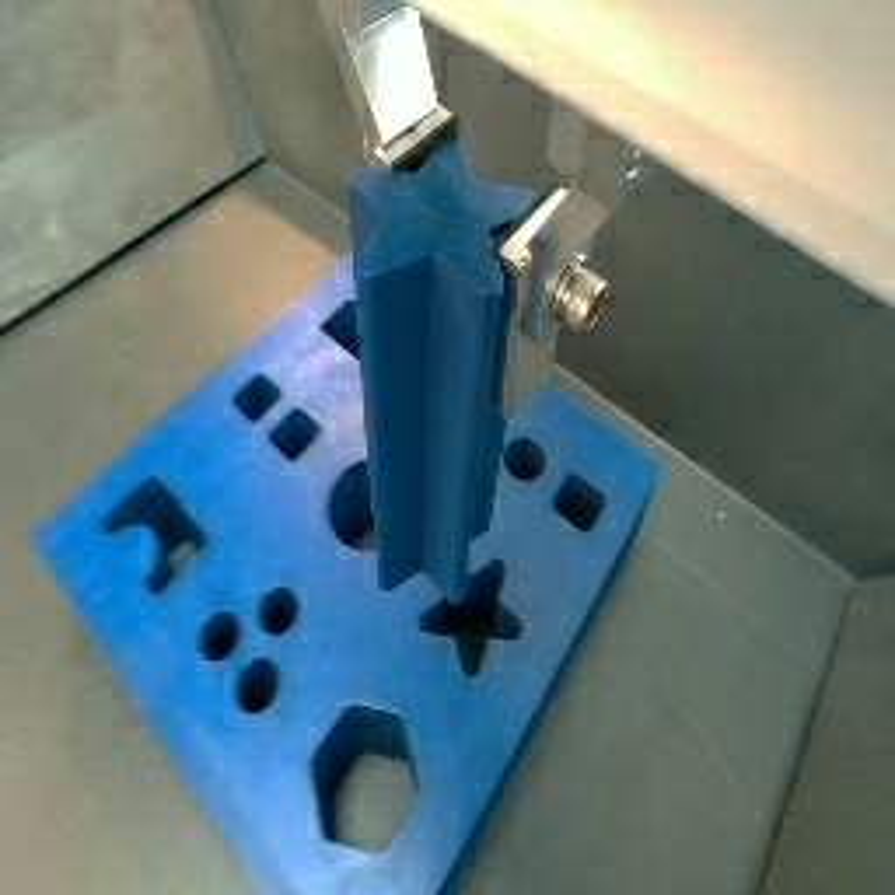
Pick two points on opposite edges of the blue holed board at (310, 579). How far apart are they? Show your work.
Real size: about 23.1 cm
Opposite edges: (121, 459), (532, 719)
Apparent size = sqrt((532 - 121)^2 + (719 - 459)^2) = 486 px
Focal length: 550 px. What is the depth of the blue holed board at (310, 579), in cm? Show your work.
Depth = focal length * real size / apparent size = 550 * 23.1 / 486 = 26.1 cm
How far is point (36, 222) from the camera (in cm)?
42.3
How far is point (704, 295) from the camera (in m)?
0.307
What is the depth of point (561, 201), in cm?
10.6
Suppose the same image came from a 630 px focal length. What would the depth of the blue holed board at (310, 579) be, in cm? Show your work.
Depth = focal length * real size / apparent size = 630 * 23.1 / 486 = 29.9 cm
